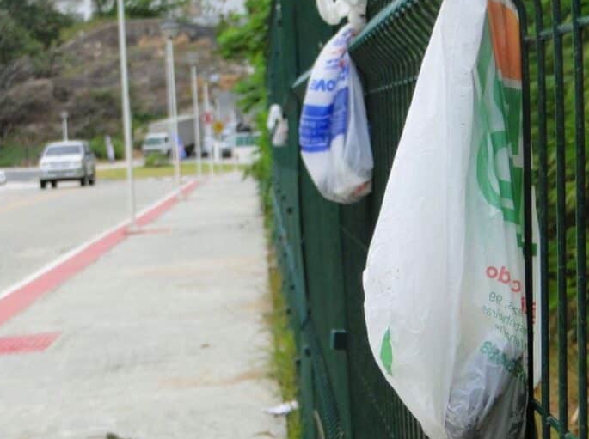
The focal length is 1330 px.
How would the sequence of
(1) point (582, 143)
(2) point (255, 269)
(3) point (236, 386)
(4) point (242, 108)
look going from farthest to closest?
(4) point (242, 108), (2) point (255, 269), (3) point (236, 386), (1) point (582, 143)

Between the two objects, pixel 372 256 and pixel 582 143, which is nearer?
pixel 582 143

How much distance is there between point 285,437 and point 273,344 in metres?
2.21

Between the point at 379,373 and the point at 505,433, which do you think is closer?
the point at 505,433

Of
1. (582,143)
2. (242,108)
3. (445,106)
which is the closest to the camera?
(582,143)

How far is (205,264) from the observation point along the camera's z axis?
1484 cm

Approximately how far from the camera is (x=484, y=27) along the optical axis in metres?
1.72

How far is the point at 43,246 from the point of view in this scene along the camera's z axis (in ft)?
64.2

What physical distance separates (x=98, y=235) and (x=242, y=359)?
1345 cm

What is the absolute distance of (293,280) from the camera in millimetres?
7396

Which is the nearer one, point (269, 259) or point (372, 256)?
point (372, 256)

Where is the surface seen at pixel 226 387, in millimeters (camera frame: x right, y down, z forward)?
(-376, 933, 7384)

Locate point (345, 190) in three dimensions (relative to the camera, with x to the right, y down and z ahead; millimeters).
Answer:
(118, -68, 3093)

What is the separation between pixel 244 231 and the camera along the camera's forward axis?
20.0 meters

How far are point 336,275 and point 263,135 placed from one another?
1063 cm

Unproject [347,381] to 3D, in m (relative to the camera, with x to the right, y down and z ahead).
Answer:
(0.15, 0.46, 3.73)

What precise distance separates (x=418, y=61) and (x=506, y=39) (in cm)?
52

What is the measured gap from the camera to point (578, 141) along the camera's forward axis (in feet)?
4.55

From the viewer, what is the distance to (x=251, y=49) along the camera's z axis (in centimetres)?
1679

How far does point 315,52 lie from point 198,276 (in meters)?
9.15

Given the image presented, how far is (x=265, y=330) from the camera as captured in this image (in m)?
9.41

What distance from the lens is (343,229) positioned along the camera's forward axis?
12.4ft

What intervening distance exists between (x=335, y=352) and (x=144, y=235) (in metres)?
16.6
